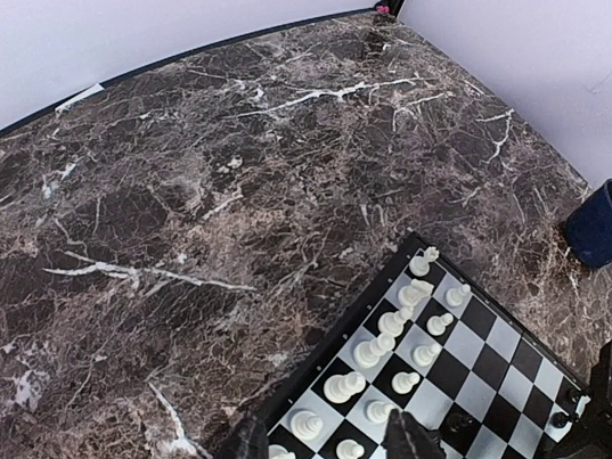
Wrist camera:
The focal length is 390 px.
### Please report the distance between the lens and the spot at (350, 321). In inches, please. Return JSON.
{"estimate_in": 11.2}

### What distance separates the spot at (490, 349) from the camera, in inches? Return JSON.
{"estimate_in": 11.7}

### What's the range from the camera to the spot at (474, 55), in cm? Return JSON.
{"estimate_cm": 62.1}

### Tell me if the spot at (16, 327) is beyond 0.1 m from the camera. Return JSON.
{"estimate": true}

